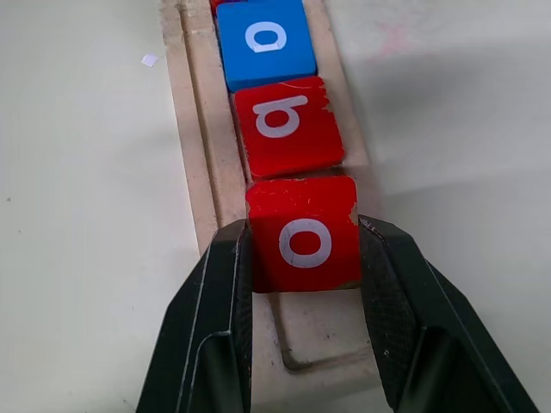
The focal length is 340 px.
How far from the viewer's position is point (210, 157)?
0.402 feet

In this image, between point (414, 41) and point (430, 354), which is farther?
point (414, 41)

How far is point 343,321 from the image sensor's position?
0.111 m

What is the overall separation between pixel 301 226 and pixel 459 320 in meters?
0.046

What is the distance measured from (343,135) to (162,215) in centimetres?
7.2

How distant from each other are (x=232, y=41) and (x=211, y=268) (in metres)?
0.092

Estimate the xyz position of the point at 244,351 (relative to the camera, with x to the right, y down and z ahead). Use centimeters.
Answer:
(-0.5, 2.9, 6.8)

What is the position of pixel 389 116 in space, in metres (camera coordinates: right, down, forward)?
(0.047, -0.035, 0.133)

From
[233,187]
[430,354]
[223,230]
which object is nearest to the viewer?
[430,354]

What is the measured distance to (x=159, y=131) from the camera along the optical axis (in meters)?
0.130

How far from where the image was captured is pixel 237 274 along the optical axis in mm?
69

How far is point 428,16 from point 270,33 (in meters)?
0.073

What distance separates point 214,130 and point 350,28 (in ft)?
0.244

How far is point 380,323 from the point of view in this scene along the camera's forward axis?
76 mm

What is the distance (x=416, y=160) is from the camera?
0.423ft

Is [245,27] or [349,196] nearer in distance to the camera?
[349,196]

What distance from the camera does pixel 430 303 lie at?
0.062 meters

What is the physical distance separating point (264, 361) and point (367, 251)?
50 millimetres

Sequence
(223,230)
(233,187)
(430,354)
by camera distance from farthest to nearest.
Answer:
(233,187) > (223,230) > (430,354)

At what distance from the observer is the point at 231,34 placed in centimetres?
12.6

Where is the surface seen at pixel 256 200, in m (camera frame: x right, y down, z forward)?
(-0.004, -0.002, 0.097)

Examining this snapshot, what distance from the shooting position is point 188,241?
0.121 meters

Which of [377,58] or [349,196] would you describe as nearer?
[349,196]
